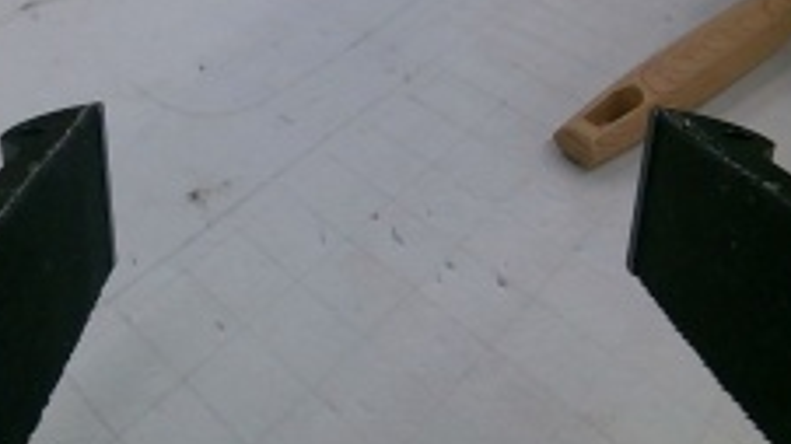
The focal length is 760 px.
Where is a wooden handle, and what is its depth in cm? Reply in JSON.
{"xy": [722, 50], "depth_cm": 24.8}
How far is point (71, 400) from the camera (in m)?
0.177
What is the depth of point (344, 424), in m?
0.174
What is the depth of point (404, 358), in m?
0.187
